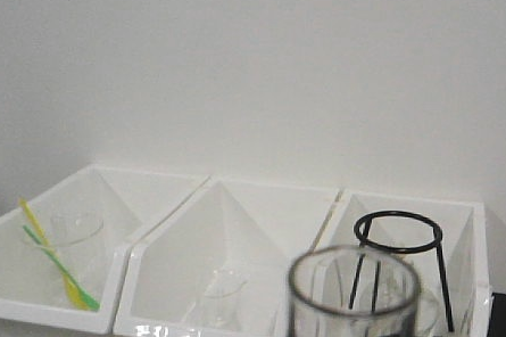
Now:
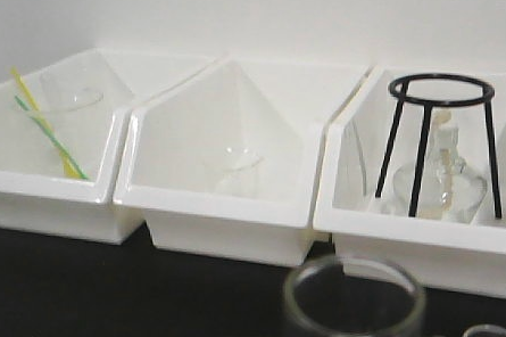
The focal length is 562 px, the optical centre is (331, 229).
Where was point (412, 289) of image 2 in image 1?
on the gripper
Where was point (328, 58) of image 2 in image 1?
[302, 182]
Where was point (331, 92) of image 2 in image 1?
[305, 211]
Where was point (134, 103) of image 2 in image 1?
[133, 238]
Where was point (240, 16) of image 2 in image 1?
[225, 145]
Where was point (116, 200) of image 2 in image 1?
[116, 331]
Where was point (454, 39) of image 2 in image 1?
[410, 172]
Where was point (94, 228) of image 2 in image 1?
out of view
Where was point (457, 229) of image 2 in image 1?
out of view
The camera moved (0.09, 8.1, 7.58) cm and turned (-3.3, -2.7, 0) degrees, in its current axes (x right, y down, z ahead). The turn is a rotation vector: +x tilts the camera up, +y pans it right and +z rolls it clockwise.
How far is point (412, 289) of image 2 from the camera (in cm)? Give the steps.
Same point in image 1: it moves with the camera, so can't triangulate
Estimated depth ≈ 9.8 cm
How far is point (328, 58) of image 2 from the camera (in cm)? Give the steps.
Same point in image 1: (302, 182)
Lens distortion: small
Corrected for the turn = (302, 182) rotated by (3.3, 2.7, 0) degrees = (328, 149)
Disparity in y = 149 − 58 = 91 px
Pixels from centre = 149 − 229 = -80 px
Depth = (focal length × move down − pixels from centre × move ahead) ÷ disparity = (562 × 8.1 − (-80) × 7.58) ÷ 91 = (4552.2 − (-606.4)) ÷ 91 = 5158.6 ÷ 91 = 56.7 cm
